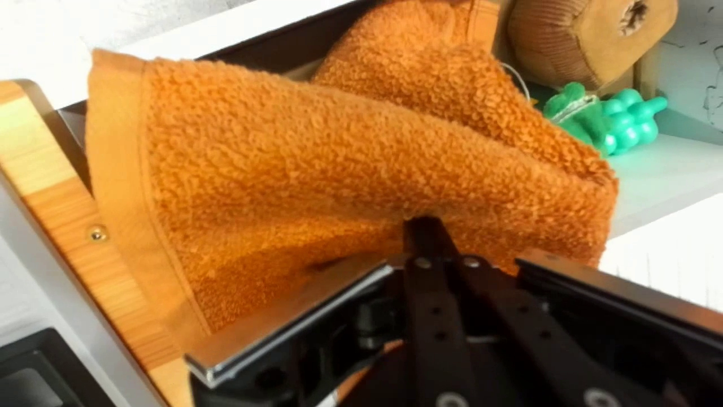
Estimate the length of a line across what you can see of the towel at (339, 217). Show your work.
Real size ≈ 16.4 cm
Edge pixels: (94, 194), (604, 243)
Apparent size = √((604 - 94)² + (243 - 194)²) = 512 px
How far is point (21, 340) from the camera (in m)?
0.152
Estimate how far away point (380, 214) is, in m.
0.141
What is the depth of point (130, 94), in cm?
11.4
